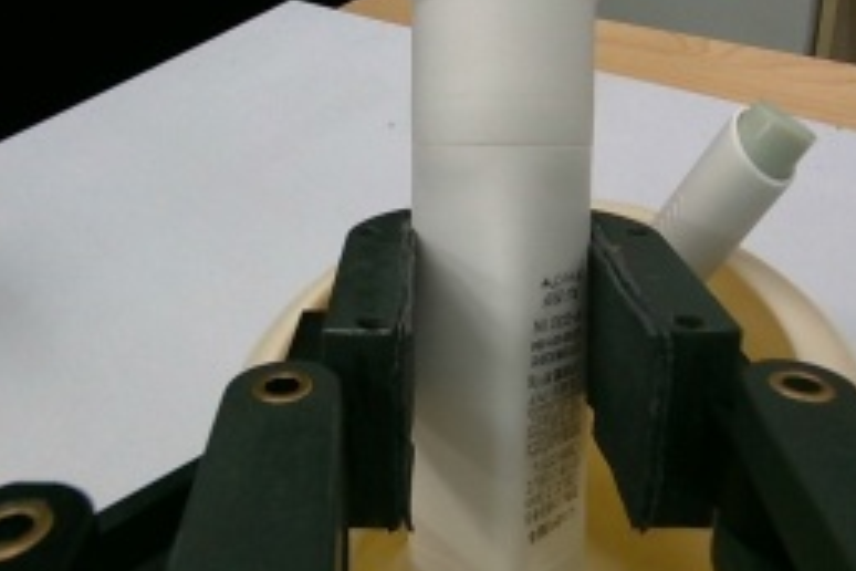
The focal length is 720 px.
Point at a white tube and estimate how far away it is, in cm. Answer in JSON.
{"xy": [734, 184], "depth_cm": 10.4}
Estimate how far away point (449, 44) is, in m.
0.088
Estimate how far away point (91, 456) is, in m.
0.237
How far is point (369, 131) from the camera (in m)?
0.379
